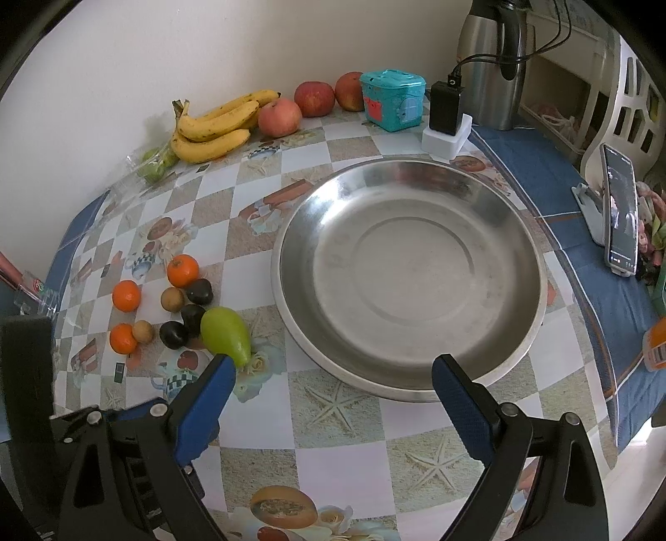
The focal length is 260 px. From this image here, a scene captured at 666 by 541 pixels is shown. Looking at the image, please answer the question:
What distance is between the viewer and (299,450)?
15.8cm

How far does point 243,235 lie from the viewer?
0.265m

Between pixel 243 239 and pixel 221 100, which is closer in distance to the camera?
pixel 243 239

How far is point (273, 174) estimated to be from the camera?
306 millimetres

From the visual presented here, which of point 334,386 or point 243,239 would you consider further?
point 243,239

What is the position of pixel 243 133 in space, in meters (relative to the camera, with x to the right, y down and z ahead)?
(-0.145, -0.252, 0.348)

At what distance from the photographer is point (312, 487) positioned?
14.2 centimetres

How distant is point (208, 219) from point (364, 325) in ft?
0.768

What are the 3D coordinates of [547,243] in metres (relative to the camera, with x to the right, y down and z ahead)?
(0.233, -0.047, 0.199)

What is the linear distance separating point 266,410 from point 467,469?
0.159m

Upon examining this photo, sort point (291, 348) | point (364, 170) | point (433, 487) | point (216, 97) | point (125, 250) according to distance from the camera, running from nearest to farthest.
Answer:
point (433, 487), point (291, 348), point (364, 170), point (125, 250), point (216, 97)

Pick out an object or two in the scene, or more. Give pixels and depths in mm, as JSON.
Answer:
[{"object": "steel dish", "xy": [410, 275], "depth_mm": 212}]

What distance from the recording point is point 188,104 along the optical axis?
13.20 inches

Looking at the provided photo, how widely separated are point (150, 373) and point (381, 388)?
0.737 feet

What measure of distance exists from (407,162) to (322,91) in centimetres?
24.6

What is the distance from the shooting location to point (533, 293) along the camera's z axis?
0.157 meters

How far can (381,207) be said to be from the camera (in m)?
0.250

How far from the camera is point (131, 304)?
0.759ft
